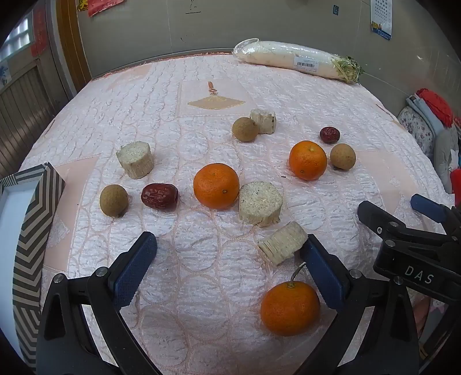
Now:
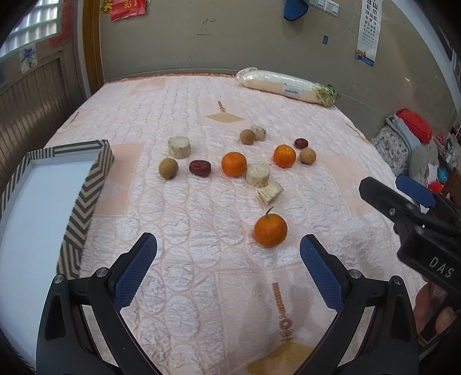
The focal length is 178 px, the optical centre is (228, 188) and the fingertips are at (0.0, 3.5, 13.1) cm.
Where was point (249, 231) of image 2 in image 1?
[239, 318]
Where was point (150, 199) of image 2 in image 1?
[91, 253]
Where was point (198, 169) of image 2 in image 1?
[152, 201]
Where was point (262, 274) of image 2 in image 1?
out of view
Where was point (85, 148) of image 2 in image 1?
[33, 175]
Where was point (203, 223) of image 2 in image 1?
[158, 304]
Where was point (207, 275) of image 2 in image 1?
out of view
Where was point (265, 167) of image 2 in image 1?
[273, 189]
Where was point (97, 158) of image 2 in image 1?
[34, 193]
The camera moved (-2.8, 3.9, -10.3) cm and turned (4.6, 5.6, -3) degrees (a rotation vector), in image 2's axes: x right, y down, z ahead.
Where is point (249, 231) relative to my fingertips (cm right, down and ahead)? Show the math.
Match in image 1: (239, 318)
Lens distortion: too large to triangulate
Depth ≈ 18.1 cm
Right of the camera = (x − centre x) × depth ÷ focal length = (249 − 228) × 18.1 ÷ 178 = 2.1 cm
Down from the camera = (y − centre y) × depth ÷ focal length = (231 − 188) × 18.1 ÷ 178 = 4.4 cm
Offset = (right, down, depth) − fingertips = (2.1, 4.4, 18.1) − (0.0, 3.5, 13.1) = (2.1, 0.9, 5.0) cm
Between the fingers? no
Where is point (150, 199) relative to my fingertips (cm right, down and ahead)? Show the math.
Match in image 1: (91, 253)
Lens distortion: too large to triangulate
Depth ≈ 19.0 cm
Right of the camera ≈ -8.9 cm
Down from the camera ≈ 1.3 cm
Offset = (right, down, depth) − fingertips = (-8.9, 1.3, 19.0) − (0.0, 3.5, 13.1) = (-8.9, -2.2, 5.9) cm
Between the fingers? no
